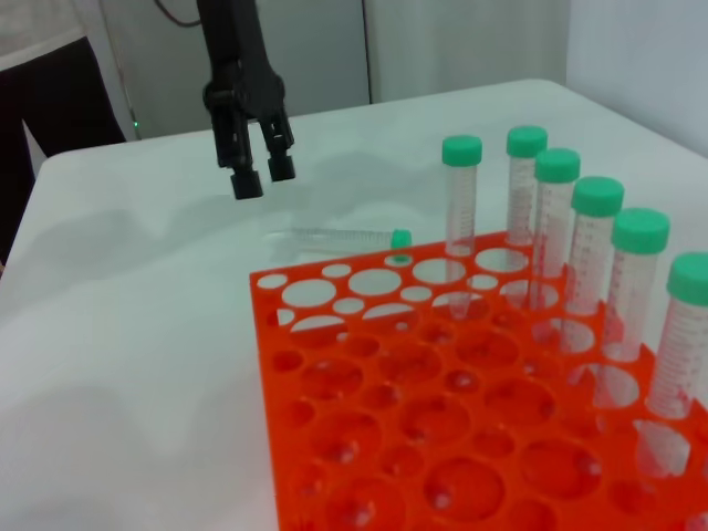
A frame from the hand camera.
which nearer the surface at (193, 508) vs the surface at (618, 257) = surface at (618, 257)
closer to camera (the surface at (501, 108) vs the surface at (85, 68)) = surface at (501, 108)
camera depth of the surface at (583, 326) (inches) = 13
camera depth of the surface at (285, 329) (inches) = 14
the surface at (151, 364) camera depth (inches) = 16
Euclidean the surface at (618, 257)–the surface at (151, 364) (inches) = 11
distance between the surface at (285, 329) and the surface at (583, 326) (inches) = 6
